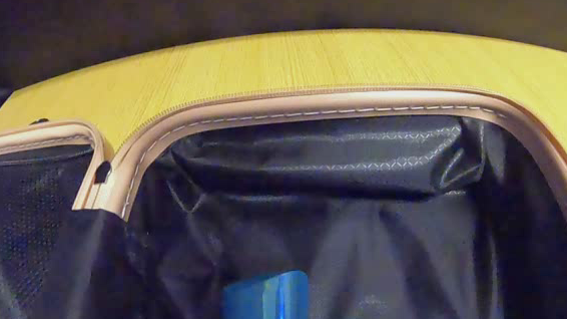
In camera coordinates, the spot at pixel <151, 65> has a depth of 14 inches.
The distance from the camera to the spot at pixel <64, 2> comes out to 10 inches.
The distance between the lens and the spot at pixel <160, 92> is 12 inches.
